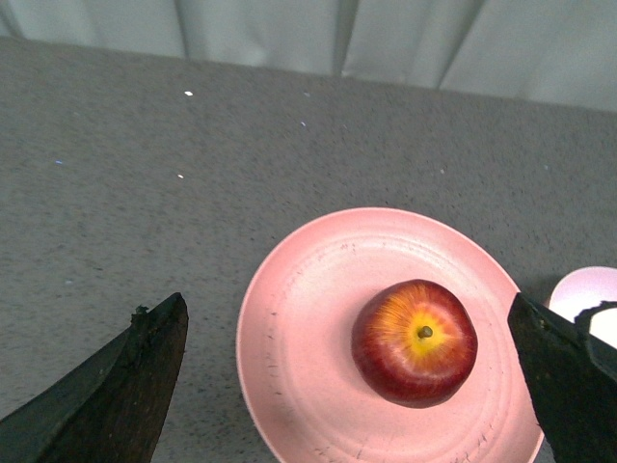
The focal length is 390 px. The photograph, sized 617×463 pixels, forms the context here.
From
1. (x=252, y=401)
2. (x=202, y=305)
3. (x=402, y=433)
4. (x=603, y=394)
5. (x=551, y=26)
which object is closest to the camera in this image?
(x=603, y=394)

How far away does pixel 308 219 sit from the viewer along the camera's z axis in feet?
1.230

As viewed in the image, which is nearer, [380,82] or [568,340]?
[568,340]

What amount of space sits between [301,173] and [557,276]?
0.885ft

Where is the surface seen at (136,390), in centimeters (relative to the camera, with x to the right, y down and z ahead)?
(-3.4, 3.0, 7.5)

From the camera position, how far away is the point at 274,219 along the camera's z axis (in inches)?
14.63

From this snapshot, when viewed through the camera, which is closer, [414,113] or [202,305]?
[202,305]

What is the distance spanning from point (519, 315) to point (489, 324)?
24.6 centimetres

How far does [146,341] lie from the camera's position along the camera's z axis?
79mm

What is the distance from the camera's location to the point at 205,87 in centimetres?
47.4

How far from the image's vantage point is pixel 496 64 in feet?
1.492

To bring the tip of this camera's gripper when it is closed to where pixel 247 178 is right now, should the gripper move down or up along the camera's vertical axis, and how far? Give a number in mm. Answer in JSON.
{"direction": "up", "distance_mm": 79}

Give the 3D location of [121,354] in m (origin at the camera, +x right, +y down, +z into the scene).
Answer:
(-0.036, 0.023, 0.075)

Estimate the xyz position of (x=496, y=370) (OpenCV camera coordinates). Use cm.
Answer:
(14.6, 10.4, 29.7)

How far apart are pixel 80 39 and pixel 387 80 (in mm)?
399

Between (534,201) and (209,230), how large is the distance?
1.127ft

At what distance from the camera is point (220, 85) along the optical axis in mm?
479

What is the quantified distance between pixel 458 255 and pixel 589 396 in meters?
0.275

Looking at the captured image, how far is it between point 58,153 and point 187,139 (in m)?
0.132

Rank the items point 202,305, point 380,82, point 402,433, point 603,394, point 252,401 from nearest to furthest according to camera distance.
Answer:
point 603,394, point 252,401, point 402,433, point 202,305, point 380,82

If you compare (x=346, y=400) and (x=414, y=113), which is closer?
(x=346, y=400)

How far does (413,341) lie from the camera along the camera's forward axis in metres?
0.236

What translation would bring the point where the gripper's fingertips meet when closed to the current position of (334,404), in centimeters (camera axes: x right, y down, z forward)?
(0.9, 10.3, 17.6)

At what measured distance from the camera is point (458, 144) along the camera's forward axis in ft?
1.490

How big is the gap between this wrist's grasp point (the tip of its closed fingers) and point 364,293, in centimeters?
22.9

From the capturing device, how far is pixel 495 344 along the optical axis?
307mm

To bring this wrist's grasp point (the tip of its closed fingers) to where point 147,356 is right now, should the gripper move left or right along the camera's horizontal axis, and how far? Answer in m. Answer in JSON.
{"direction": "left", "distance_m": 0.043}
